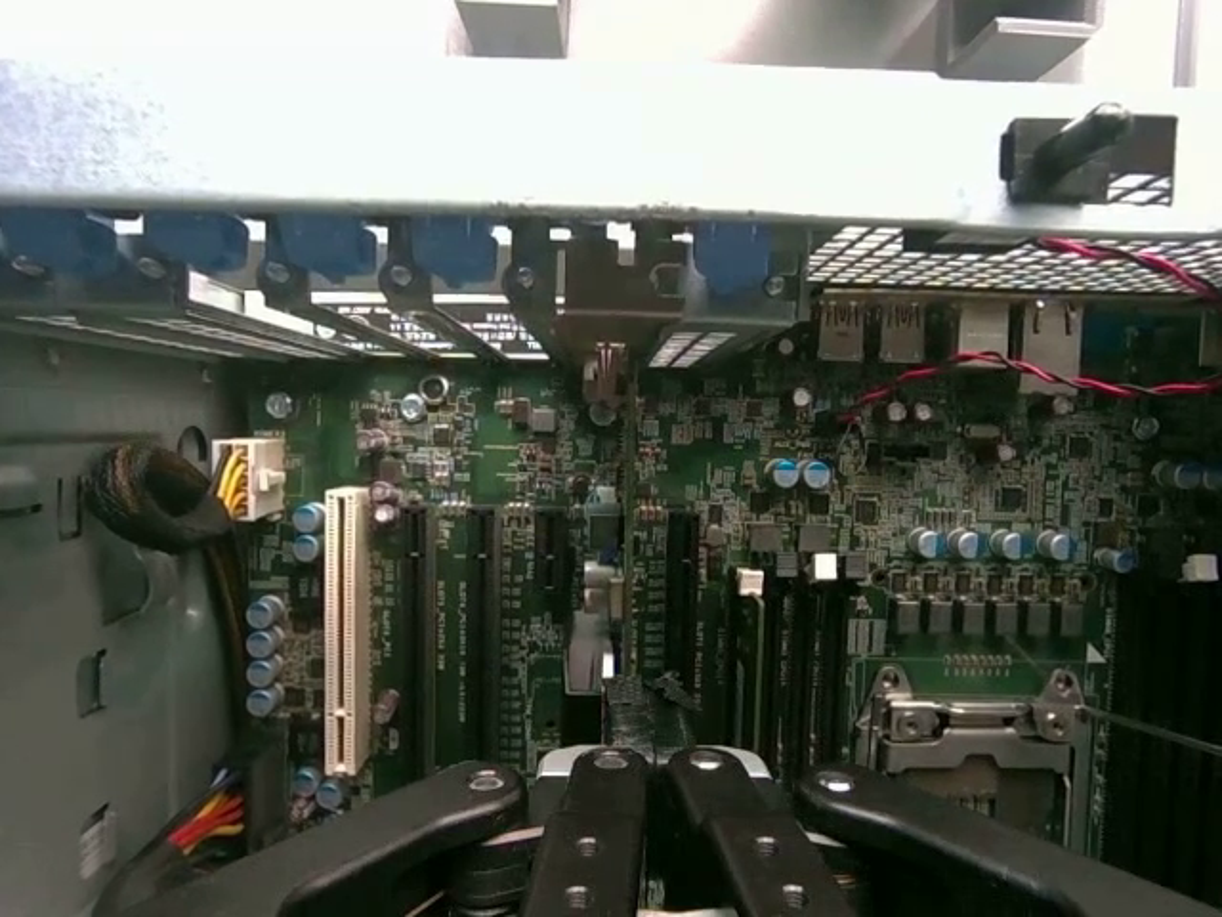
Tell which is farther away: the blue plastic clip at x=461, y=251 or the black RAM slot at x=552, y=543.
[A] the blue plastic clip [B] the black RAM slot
B
